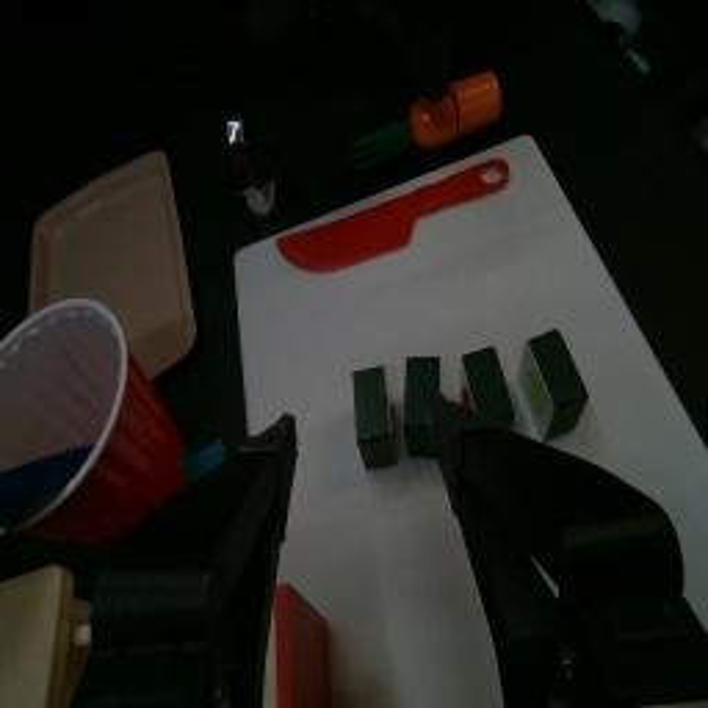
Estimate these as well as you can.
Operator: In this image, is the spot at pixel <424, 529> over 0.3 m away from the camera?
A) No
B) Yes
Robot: A
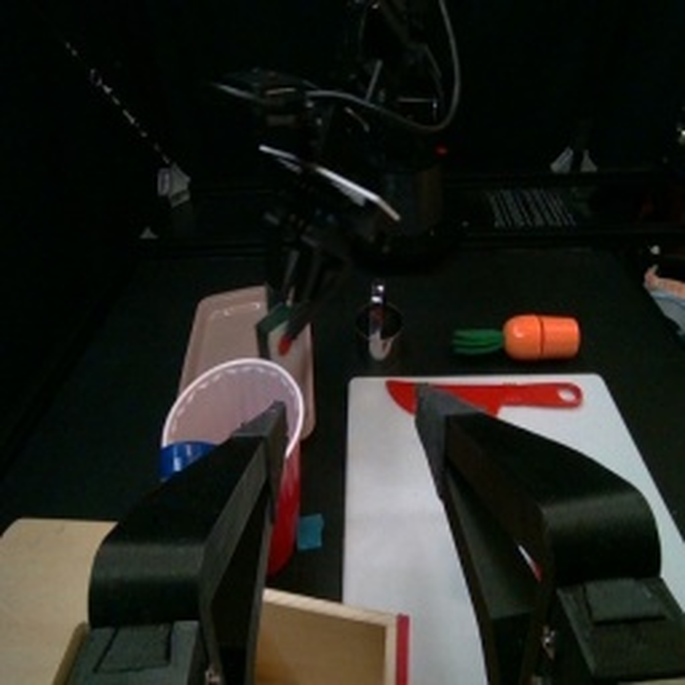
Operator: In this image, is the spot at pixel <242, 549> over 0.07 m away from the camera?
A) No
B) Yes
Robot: B
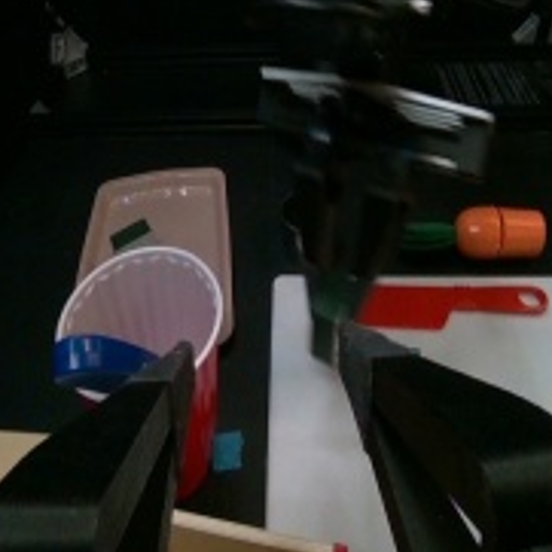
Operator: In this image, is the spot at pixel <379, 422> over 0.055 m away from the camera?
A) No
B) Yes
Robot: B
